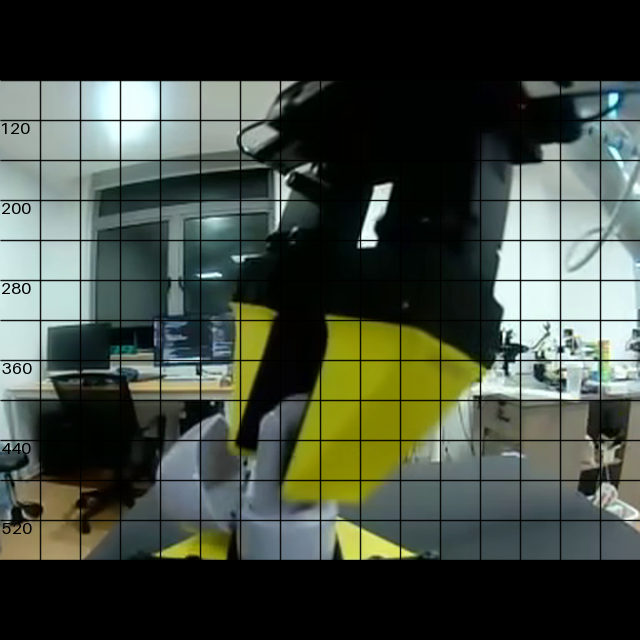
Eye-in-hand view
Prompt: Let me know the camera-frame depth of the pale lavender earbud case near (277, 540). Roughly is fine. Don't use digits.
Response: Seven centimetres

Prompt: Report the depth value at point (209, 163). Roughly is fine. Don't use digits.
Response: Two hundred ninety-one centimetres

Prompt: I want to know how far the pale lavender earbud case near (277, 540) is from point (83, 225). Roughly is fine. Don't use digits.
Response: Three hundred sixty-one centimetres

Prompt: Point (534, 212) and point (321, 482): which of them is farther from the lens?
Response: Point (534, 212)

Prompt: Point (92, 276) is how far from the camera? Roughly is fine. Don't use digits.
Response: Two hundred ninety-five centimetres

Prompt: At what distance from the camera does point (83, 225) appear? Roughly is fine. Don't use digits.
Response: Two hundred eighty-nine centimetres

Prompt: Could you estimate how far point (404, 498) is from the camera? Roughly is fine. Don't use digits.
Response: Fifty-one centimetres

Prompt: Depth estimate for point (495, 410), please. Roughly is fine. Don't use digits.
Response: One hundred sixty-one centimetres

